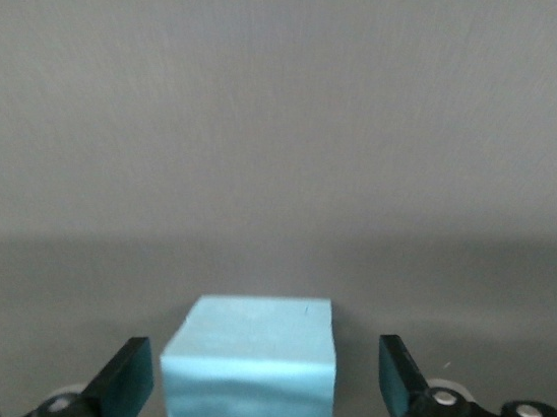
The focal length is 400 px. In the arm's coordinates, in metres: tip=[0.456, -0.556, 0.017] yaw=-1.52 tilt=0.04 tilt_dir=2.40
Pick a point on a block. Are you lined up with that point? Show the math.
Block: pixel (249, 370)
Spot straight below the gripper: (267, 362)
Gap right in the image ≈ -0.002 m
Gap up in the image ≈ 0.012 m, ignoring height (the point only appears below the landing spot because of the viewpoint)
Image right, in the arm's axes = (cos(yaw), sin(yaw)) = (cos(-1.52), sin(-1.52)) = (0.051, -0.999)
Image up, in the arm's axes = (-sin(yaw), cos(yaw)) = (0.999, 0.051)
Move = gap right × image right + gap up × image up = -0.002 × (0.051, -0.999) + 0.012 × (0.999, 0.051) = (0.012, 0.003) m
Target = tip + move = (0.456, -0.556) + (0.012, 0.003) = (0.468, -0.553) m
Distance to move = √(0.012² + 0.003²) = 0.012 m
Lined up (within 0.02 m)? 0.012 < 0.02, so yes
